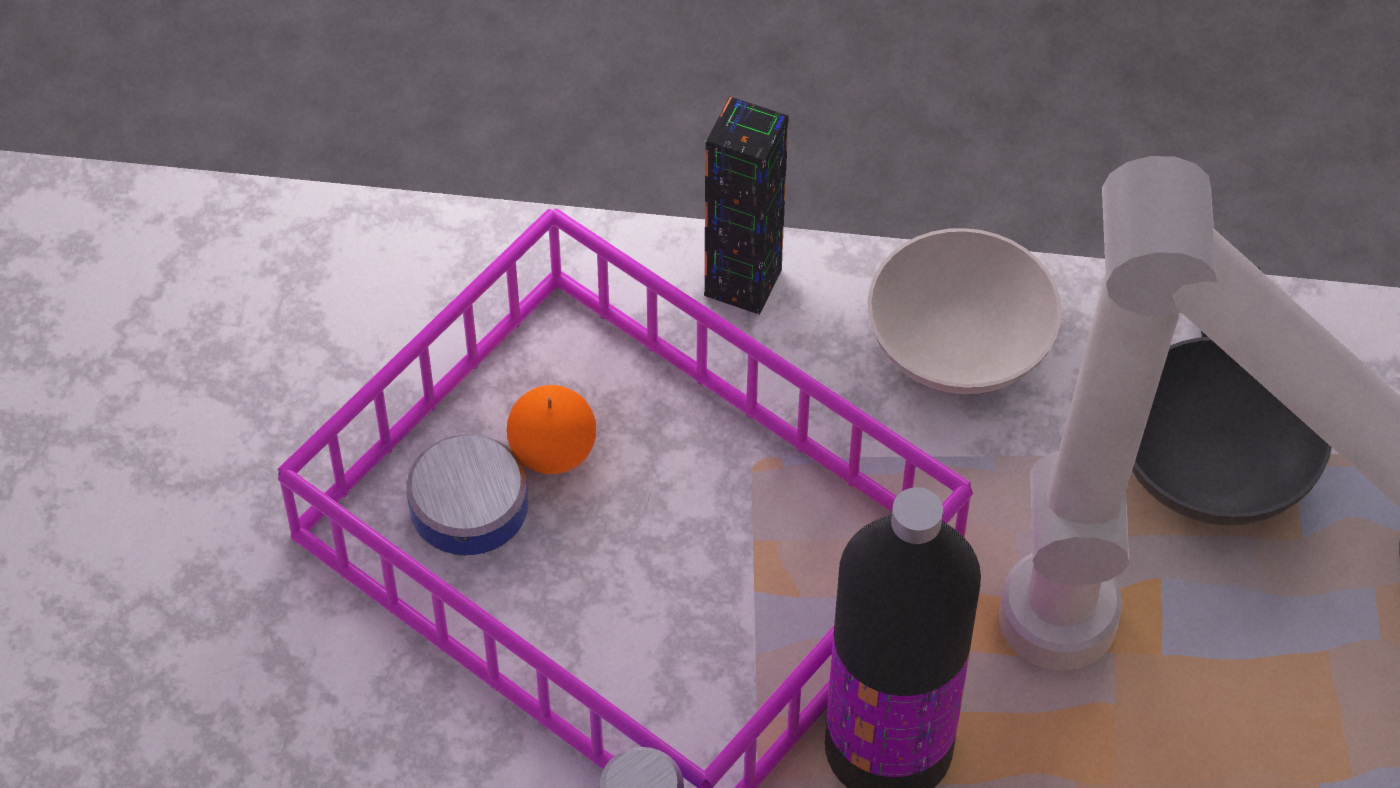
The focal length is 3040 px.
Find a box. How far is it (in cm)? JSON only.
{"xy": [744, 204], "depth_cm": 216.5}
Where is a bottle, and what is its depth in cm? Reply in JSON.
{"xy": [900, 647], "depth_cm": 187.0}
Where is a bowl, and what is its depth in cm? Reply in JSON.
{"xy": [1224, 442], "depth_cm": 220.6}
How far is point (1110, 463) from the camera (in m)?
1.909
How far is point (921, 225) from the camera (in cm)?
337.1
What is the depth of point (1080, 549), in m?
1.979
